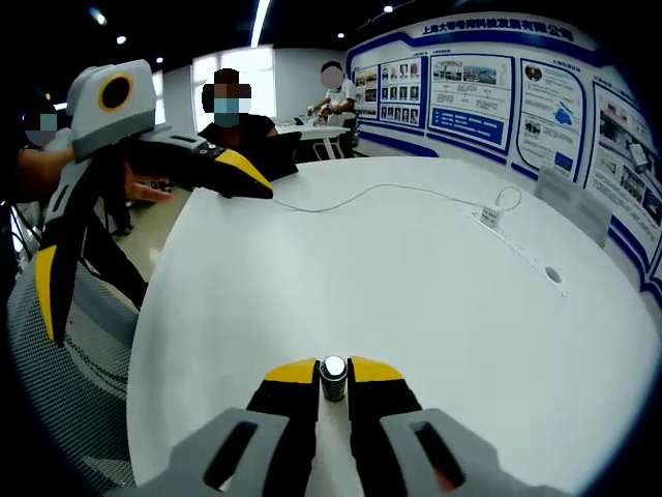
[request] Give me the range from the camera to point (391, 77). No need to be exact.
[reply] 2.41 metres
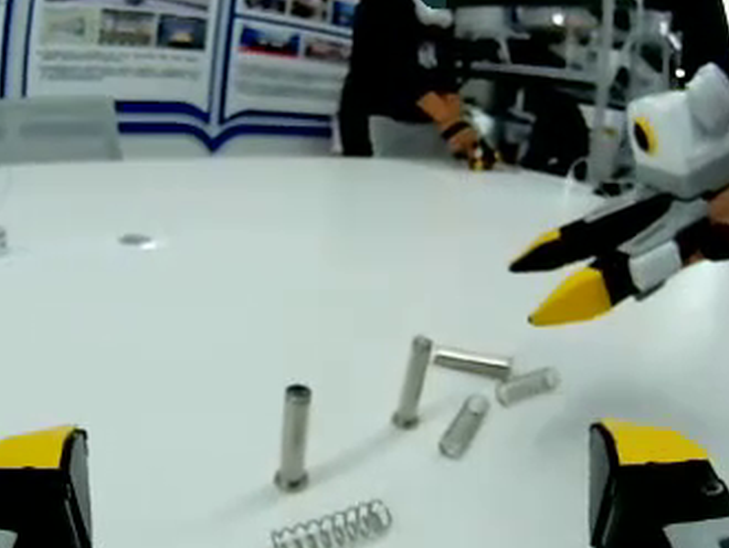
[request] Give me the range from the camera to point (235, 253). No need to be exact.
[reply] 0.51 metres
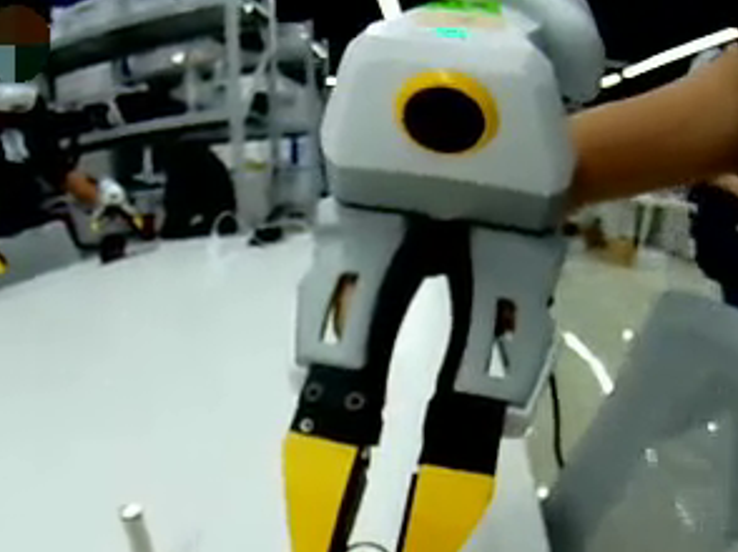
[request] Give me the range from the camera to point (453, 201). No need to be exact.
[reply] 0.16 metres
